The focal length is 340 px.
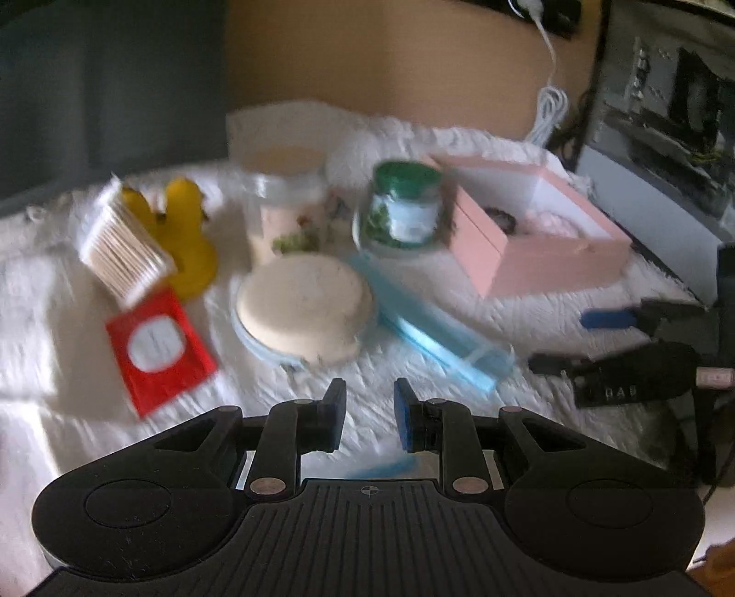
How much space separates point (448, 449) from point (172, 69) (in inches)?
13.88

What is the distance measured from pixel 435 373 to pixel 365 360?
0.163ft

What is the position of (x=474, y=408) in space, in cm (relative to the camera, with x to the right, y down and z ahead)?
(7.0, 7.0, 21.5)

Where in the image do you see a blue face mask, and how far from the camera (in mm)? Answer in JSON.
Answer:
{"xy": [441, 340], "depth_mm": 239}

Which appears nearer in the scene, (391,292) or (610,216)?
(391,292)

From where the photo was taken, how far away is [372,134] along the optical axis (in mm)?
418

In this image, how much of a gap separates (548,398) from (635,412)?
0.093m

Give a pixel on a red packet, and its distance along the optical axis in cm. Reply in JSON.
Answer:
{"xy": [159, 349], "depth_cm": 21.2}

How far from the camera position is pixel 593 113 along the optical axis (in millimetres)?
406

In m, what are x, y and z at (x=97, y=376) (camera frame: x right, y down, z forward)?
(-0.198, 0.053, 0.188)

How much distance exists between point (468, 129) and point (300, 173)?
14.31 inches

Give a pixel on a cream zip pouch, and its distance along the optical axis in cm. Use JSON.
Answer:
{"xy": [301, 308], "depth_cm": 21.7}

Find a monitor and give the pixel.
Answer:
(666, 138)

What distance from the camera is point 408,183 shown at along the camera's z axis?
11.30 inches

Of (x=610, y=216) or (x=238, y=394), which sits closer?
(x=238, y=394)

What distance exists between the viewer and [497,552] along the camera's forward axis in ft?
0.139

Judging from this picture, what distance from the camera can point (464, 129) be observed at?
0.476m

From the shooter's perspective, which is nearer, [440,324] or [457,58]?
[440,324]

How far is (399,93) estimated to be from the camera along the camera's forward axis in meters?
0.424

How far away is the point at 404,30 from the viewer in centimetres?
35.6

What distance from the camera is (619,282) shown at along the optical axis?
1.158 feet

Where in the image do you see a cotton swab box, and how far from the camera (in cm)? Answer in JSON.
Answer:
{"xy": [122, 248], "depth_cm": 20.5}
